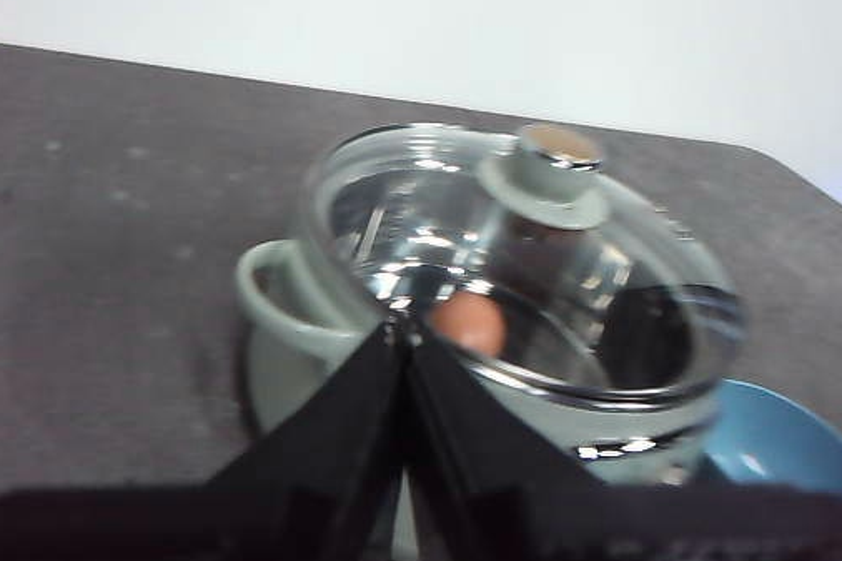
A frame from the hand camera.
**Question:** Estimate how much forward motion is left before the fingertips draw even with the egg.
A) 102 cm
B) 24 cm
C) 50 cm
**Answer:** B

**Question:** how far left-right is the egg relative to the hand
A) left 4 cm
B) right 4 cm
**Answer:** B

